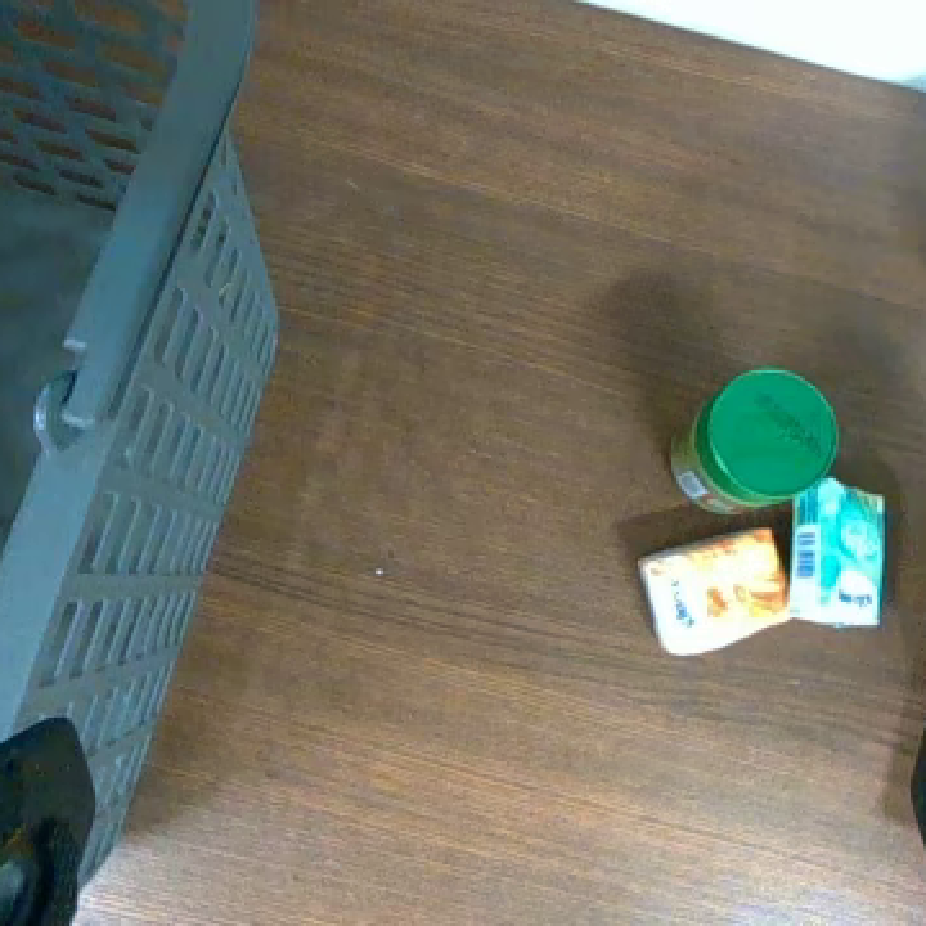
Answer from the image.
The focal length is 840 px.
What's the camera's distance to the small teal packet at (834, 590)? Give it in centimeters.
I'd estimate 45.0cm.

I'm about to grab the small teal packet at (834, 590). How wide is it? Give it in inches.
Something like 2.0in.

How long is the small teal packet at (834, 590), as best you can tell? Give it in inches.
3.0in.

